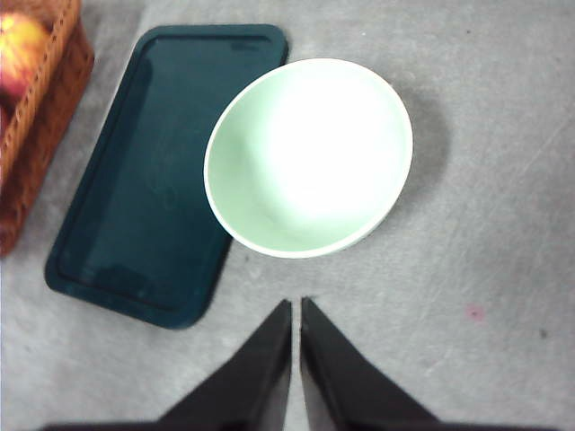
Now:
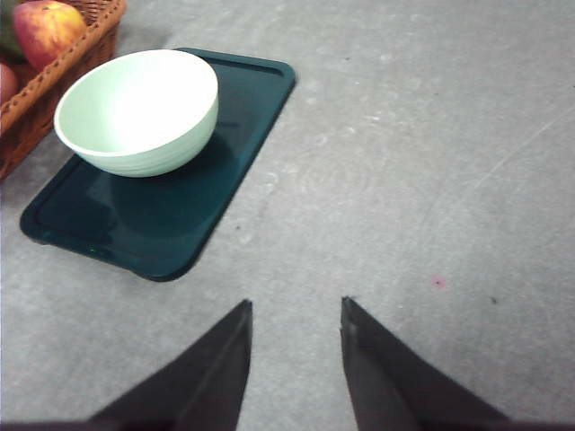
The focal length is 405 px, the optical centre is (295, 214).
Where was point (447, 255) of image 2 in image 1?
[485, 275]
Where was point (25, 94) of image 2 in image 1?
[6, 147]
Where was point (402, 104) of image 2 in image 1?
[424, 57]
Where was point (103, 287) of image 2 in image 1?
[130, 339]
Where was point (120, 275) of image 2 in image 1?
[143, 324]
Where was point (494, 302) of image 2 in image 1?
[544, 335]
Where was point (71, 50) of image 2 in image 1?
[36, 78]
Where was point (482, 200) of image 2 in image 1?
[532, 192]
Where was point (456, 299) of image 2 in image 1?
[497, 333]
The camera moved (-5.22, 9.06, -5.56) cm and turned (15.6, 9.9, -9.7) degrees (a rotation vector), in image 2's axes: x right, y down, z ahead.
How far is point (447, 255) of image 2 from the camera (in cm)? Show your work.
Match in image 1: (485, 275)
Lens distortion: small
With the camera's turn undone = (485, 275) rotated by (-15.6, -9.9, 9.7) degrees = (396, 415)
Disparity in y = 415 - 255 = 160 px
Pixels from centre = 415 - 214 = 201 px
Depth = (focal length * move down - pixels from centre * move ahead) / disparity = (405 * 9.06 - 201 * (-5.56)) / 160 = (3669.3 - (-1117.56)) / 160 = 4786.86 / 160 = 29.9 cm
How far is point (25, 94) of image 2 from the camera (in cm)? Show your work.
Match in image 1: (6, 147)
Lens distortion: small
With the camera's turn undone = (6, 147) rotated by (-15.6, -9.9, 9.7) degrees = (-97, 196)
Disparity in x = -97 - 25 = -122 px
Pixels from centre = -97 - 295 = -392 px
Depth = (focal length * move right - pixels from centre * move ahead) / disparity = (405 * (-5.22) - (-392) * (-5.56)) / (-122) = (-2114.1 - 2179.52) / (-122) = -4293.62 / (-122) = 35.2 cm
